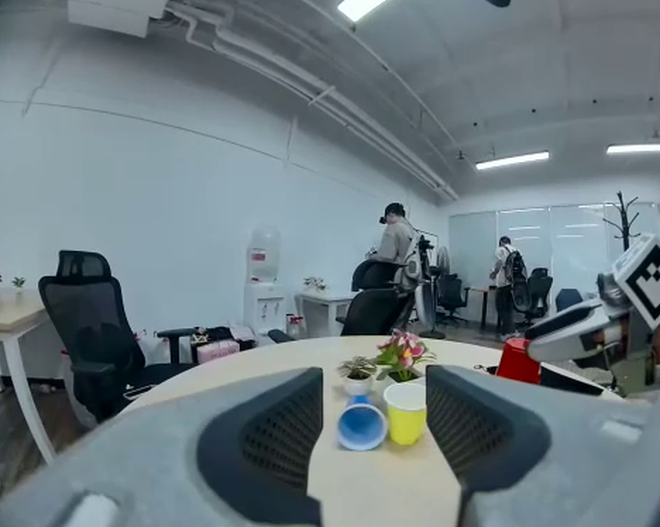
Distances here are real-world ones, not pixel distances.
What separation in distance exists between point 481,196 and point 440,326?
292.3 centimetres

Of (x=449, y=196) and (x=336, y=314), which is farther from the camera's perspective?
(x=449, y=196)

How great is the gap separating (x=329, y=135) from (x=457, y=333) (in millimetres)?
3566

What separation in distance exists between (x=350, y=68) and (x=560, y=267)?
14.973ft

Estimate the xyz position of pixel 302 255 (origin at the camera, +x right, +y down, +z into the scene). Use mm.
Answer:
(-302, -85, 2356)

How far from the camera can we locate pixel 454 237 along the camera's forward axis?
4.159m

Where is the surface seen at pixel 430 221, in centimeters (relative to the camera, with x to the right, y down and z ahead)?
(224.8, -96.1, 437.9)

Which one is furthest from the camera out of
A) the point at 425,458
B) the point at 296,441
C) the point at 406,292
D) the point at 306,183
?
the point at 306,183

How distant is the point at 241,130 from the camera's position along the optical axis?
1902mm

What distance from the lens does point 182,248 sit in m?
1.637

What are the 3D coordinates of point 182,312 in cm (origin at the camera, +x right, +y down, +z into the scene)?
(-121.8, 38.8, 161.9)

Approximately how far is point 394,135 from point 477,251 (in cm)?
296.5

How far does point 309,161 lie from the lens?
2.399 metres

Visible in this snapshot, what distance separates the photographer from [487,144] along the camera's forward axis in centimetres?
304.5

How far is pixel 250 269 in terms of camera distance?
6.278 ft

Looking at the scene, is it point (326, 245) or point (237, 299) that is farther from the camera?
point (326, 245)

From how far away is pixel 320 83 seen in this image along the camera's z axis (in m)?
1.722

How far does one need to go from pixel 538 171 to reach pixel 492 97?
1.874 meters

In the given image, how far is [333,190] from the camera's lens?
263.1 cm

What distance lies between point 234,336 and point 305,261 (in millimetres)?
1132

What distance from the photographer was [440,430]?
0.236 ft

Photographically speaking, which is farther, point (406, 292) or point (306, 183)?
point (306, 183)

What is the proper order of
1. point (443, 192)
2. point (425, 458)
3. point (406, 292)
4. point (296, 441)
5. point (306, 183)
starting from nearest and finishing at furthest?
point (296, 441) < point (425, 458) < point (406, 292) < point (306, 183) < point (443, 192)
